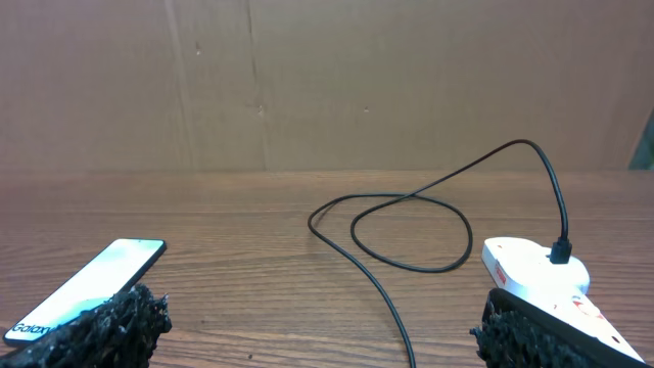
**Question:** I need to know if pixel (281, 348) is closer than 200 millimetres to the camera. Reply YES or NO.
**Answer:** NO

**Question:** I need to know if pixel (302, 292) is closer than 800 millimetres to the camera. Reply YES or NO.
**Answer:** YES

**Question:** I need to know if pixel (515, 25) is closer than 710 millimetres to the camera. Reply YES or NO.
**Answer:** YES

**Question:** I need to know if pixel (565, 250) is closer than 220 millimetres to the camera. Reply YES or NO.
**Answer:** NO

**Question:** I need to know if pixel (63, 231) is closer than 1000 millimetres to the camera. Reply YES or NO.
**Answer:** YES

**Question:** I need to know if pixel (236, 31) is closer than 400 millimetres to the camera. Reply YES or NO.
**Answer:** NO

